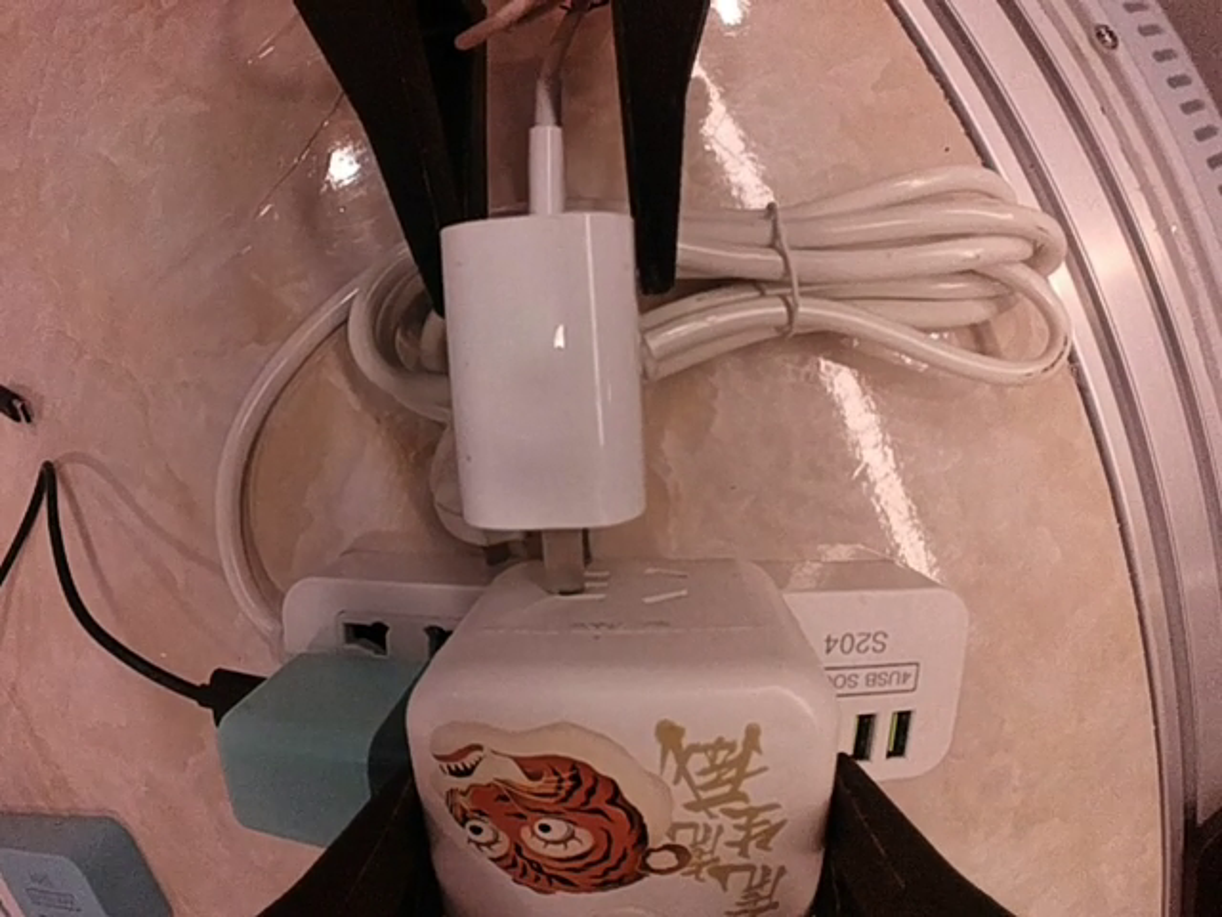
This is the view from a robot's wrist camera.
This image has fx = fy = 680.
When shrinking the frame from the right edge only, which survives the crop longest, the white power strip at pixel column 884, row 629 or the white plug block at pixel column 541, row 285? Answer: the white plug block
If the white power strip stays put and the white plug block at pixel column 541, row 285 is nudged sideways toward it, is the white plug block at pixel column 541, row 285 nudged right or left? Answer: right
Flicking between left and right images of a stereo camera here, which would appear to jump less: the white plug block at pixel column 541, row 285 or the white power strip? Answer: the white power strip
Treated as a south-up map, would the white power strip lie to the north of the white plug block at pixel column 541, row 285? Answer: yes
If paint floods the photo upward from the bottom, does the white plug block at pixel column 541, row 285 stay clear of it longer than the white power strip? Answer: yes
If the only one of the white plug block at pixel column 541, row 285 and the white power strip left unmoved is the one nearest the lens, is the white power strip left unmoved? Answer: no
